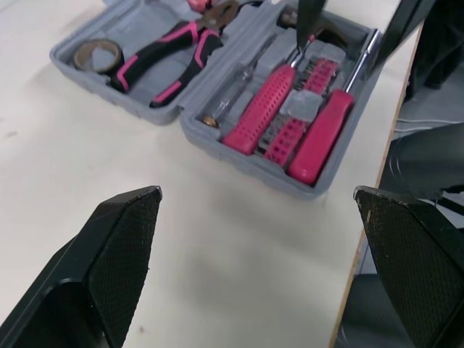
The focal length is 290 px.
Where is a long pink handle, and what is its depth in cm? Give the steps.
Pixel: (320, 138)
Edges: (309, 129), (334, 143)
Size in the image = √((334 − 309)² + (143 − 129)²) = 29 px
Real size ≈ 2.1 cm
Distance = focal length × real size / size in the image = 290 × 2.1 / 29 = 21.0 cm
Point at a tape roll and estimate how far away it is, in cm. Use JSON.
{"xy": [98, 54], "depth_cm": 24.9}
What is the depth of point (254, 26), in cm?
27.3
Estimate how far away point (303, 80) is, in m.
0.25
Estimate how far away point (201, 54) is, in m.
0.25
